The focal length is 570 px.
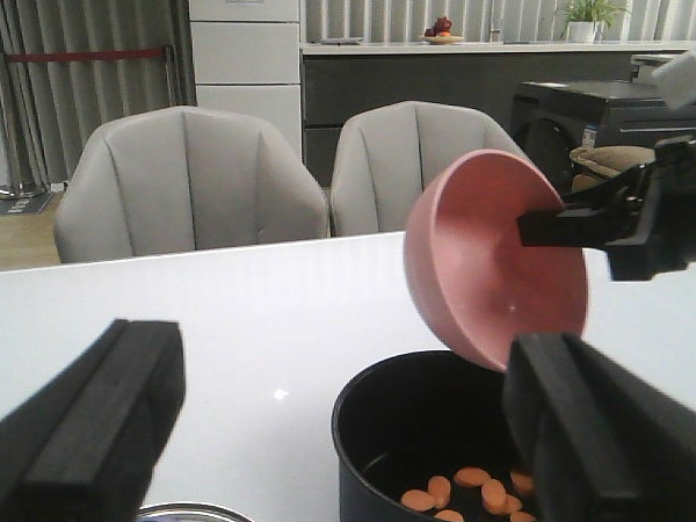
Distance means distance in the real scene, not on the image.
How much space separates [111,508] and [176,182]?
43.59 inches

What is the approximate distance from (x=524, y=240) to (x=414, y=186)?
0.902 metres

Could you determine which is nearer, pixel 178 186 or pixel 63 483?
pixel 63 483

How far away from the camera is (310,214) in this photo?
110.6cm

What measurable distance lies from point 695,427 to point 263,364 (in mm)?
543

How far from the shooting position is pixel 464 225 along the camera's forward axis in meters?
0.386

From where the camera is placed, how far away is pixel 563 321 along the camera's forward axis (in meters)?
0.363

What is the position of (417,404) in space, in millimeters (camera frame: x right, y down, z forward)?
(55, 115, 464)

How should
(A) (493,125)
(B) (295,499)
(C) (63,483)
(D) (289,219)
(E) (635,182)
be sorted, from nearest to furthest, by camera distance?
(C) (63,483) < (E) (635,182) < (B) (295,499) < (D) (289,219) < (A) (493,125)

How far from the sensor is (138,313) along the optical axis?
0.692 m

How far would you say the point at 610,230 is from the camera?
33.1 cm

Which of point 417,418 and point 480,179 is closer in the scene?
point 480,179

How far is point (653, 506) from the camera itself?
0.075 metres

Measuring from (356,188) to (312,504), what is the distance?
80.0 centimetres

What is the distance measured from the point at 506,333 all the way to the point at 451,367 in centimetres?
9.2

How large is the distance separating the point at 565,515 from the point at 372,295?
65.9 cm

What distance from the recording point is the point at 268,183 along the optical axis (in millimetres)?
1125

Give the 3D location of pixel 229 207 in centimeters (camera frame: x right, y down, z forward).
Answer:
(-24.0, -10.9, 114.6)

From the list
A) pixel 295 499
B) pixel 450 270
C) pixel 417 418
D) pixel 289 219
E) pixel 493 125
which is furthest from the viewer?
pixel 493 125

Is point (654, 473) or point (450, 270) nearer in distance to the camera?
point (654, 473)

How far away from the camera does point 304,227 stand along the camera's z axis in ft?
3.659

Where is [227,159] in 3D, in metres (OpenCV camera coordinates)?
(-0.241, -0.204, 1.133)

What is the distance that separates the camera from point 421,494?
1.388ft
